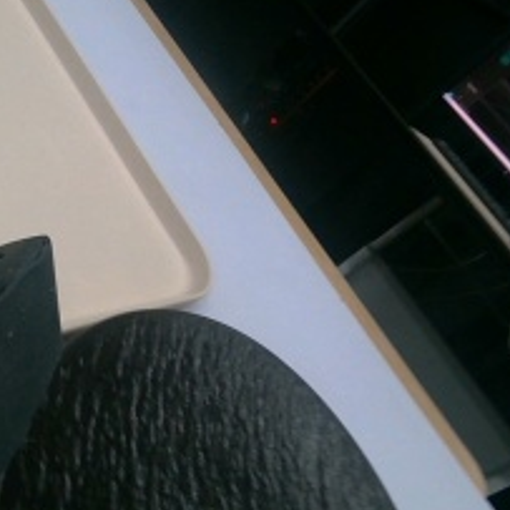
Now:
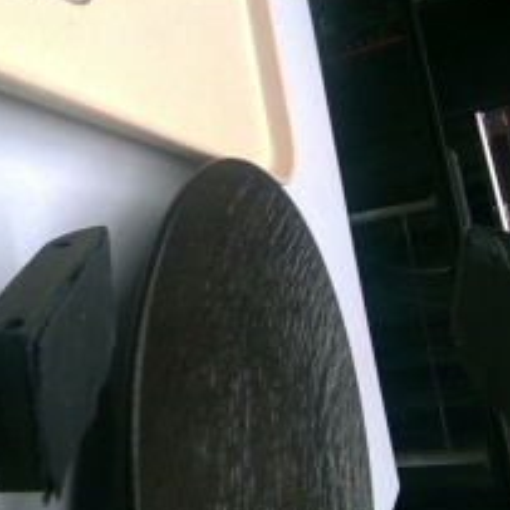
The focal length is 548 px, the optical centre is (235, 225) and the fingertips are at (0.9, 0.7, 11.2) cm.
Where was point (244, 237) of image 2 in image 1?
[154, 379]
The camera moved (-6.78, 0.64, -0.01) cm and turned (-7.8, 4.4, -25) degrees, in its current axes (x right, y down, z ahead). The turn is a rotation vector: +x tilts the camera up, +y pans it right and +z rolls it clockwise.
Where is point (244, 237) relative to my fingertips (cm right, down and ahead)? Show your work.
In image 1: (154, 379)
Lens distortion: small
Without the rotation = (154, 379) rotated by (7.8, -4.4, 25) degrees = (72, 248)
Shift in x = 72 - 244 = -172 px
Pixels from centre = 72 - 235 = -163 px
Depth = (focal length · move right - pixels from centre · move ahead) / shift = (548 · (-6.78) - (-163) · (-0.01)) / (-172) = (-3715.44 - 1.63) / (-172) = -3717.07 / (-172) = 21.6 cm
Right of the camera = (x - centre x) · depth / focal length = (244 - 235) · 21.6 / 548 = 0.4 cm
Down from the camera = (y - centre y) · depth / focal length = (237 - 225) · 21.6 / 548 = 0.5 cm
From the fingertips = (right, down, depth) - fingertips = (0.4, 0.5, 21.6) - (0.9, 0.7, 11.2) = (-0.5, -0.2, 10.4) cm
Between the fingers? no
